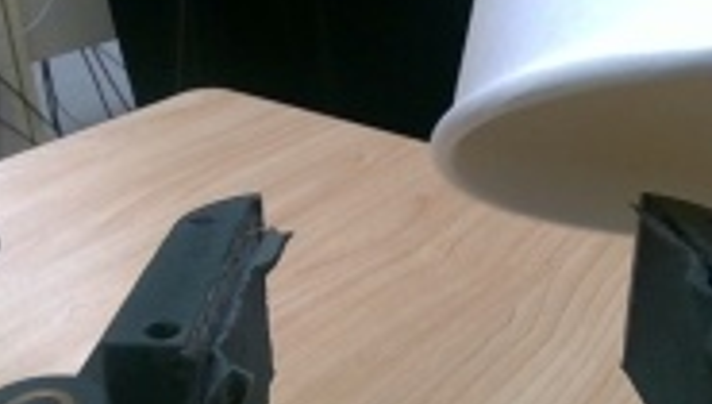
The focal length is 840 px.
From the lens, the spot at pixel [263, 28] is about 139.2 cm away.
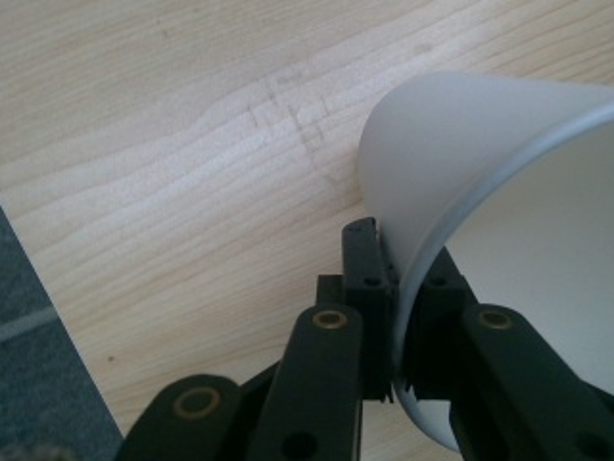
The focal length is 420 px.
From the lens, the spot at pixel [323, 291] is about 9.2 cm away.
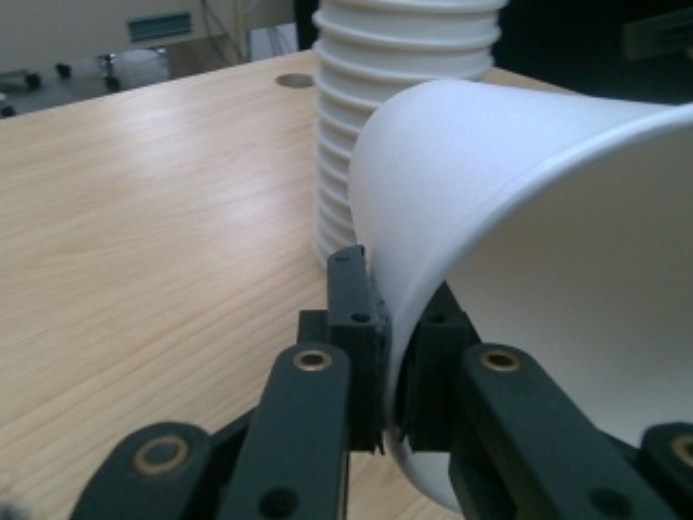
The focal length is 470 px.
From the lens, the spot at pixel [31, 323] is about 24.3 cm away.
